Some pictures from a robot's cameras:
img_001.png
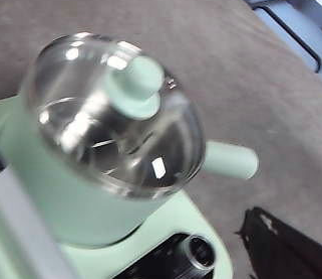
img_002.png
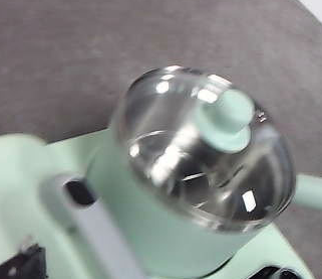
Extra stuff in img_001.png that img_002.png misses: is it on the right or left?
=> right
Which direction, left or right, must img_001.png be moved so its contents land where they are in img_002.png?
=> right
